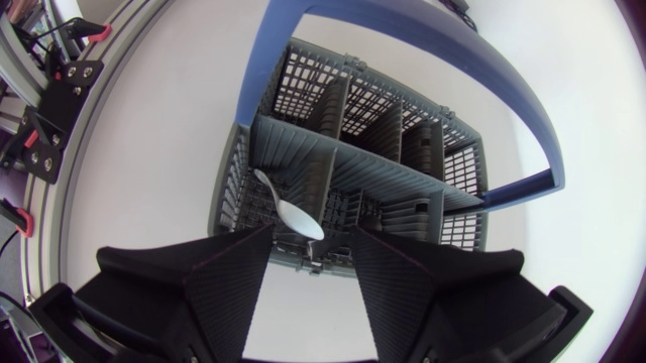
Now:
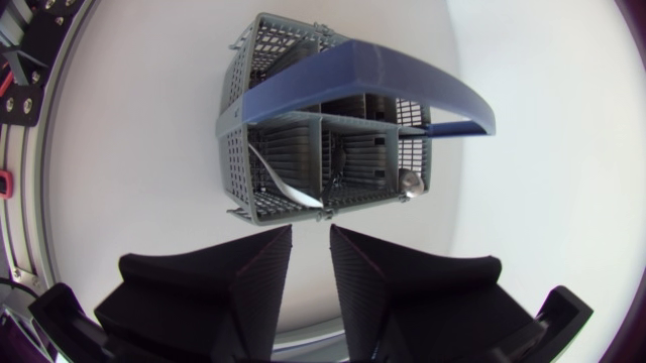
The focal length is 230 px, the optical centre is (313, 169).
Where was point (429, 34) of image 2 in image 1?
[469, 79]
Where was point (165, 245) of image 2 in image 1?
hidden
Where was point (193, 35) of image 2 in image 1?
[204, 112]
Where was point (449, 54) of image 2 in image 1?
[494, 97]
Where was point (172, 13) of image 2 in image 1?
[183, 89]
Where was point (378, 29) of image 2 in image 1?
[412, 84]
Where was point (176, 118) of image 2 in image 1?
[186, 199]
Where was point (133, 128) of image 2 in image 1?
[144, 205]
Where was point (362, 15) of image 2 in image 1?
[392, 71]
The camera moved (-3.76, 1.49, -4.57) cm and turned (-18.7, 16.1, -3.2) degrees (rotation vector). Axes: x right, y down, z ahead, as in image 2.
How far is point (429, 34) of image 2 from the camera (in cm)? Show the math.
Same point in image 1: (469, 79)
Lens distortion: too large to triangulate
Depth by eye ≈ 49.5 cm
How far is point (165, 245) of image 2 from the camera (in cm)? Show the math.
Same point in image 1: hidden, so can't triangulate
Depth by eye ≈ 20.4 cm
